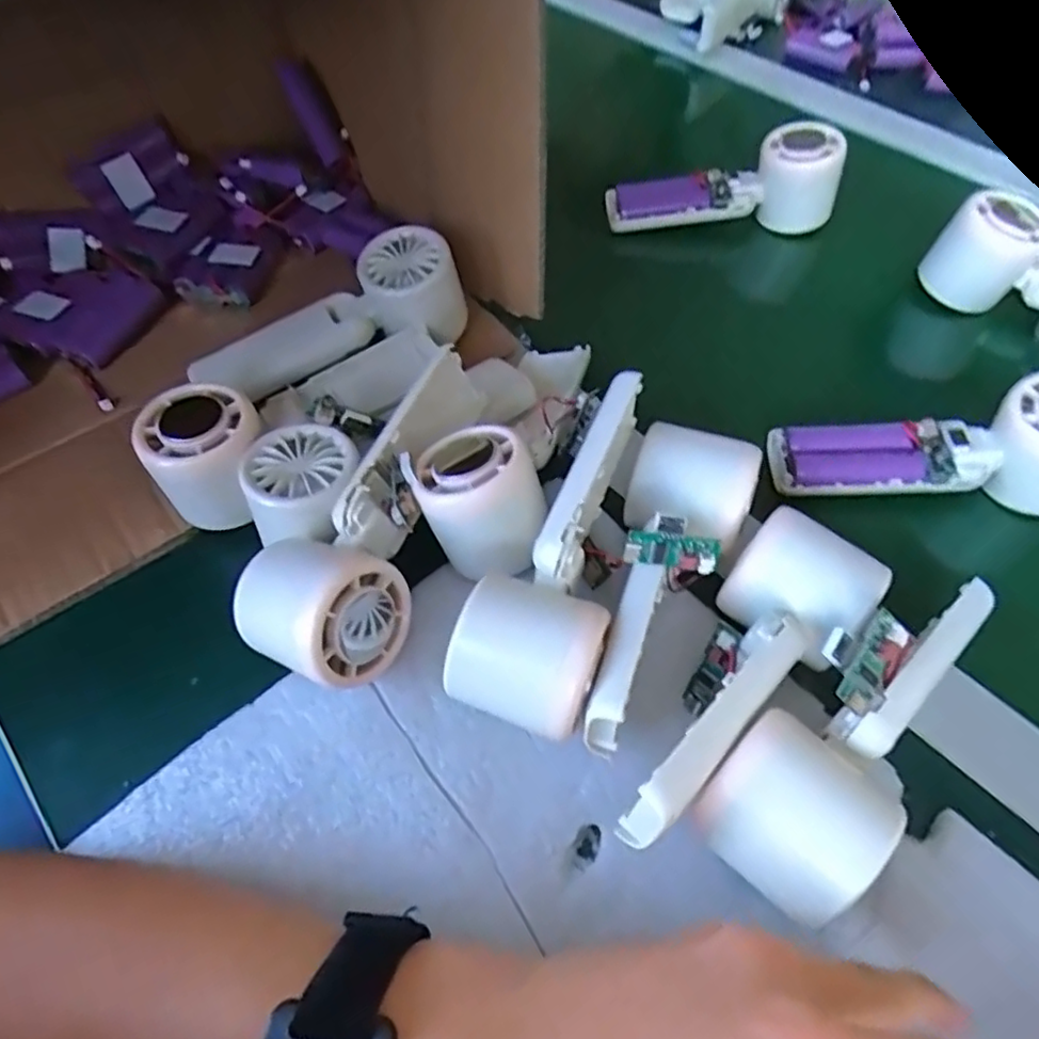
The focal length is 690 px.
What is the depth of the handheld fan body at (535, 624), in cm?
31.0
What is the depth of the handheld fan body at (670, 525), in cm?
30.1
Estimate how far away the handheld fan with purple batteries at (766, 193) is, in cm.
51.0
